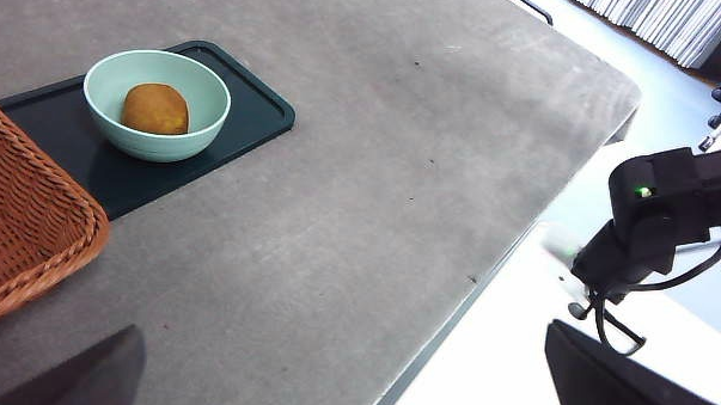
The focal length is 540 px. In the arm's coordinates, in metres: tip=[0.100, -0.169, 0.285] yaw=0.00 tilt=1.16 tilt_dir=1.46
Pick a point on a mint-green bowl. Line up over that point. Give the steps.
Mint-green bowl: at (195, 135)
Where the gripper would land: below the picture
Offset right in the picture ≈ -0.082 m
Offset up in the picture ≈ 0.308 m
Picture right, in the arm's axes = (cos(yaw), sin(yaw)) = (cos(0.00), sin(0.00)) = (1.000, 0.000)
Picture up, in the arm's axes = (-sin(yaw), cos(yaw)) = (0.000, 1.000)
Move = offset right * picture right + offset up * picture up = -0.082 * (1.000, 0.000) + 0.308 * (0.000, 1.000) = (-0.082, 0.308) m
Target = tip + move = (0.100, -0.169) + (-0.082, 0.308) = (0.018, 0.139) m
Length of the move = sqrt((-0.082)^2 + 0.308^2) = 0.319 m
Lined up before moving (within 0.02 m)? 0.319 >= 0.02, so no
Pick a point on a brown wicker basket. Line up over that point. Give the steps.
Brown wicker basket: at (5, 220)
Where the gripper would land: below the picture
Offset right in the picture ≈ -0.201 m
Offset up in the picture ≈ 0.217 m
Picture right, in the arm's axes = (cos(yaw), sin(yaw)) = (cos(0.00), sin(0.00)) = (1.000, 0.000)
Picture up, in the arm's axes = (-sin(yaw), cos(yaw)) = (0.000, 1.000)
Move = offset right * picture right + offset up * picture up = -0.201 * (1.000, 0.000) + 0.217 * (0.000, 1.000) = (-0.201, 0.217) m
Target = tip + move = (0.100, -0.169) + (-0.201, 0.217) = (-0.101, 0.048) m
Length of the move = sqrt((-0.201)^2 + 0.217^2) = 0.296 m
Lined up before moving (within 0.02 m)? 0.296 >= 0.02, so no
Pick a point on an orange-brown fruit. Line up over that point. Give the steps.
Orange-brown fruit: at (154, 109)
Where the gripper would land: below the picture
Offset right in the picture ≈ -0.121 m
Offset up in the picture ≈ 0.330 m
Picture right, in the arm's axes = (cos(yaw), sin(yaw)) = (cos(0.00), sin(0.00)) = (1.000, 0.000)
Picture up, in the arm's axes = (-sin(yaw), cos(yaw)) = (0.000, 1.000)
Move = offset right * picture right + offset up * picture up = -0.121 * (1.000, 0.000) + 0.330 * (0.000, 1.000) = (-0.121, 0.330) m
Target = tip + move = (0.100, -0.169) + (-0.121, 0.330) = (-0.021, 0.161) m
Length of the move = sqrt((-0.121)^2 + 0.330^2) = 0.351 m
Lined up before moving (within 0.02 m)? 0.351 >= 0.02, so no
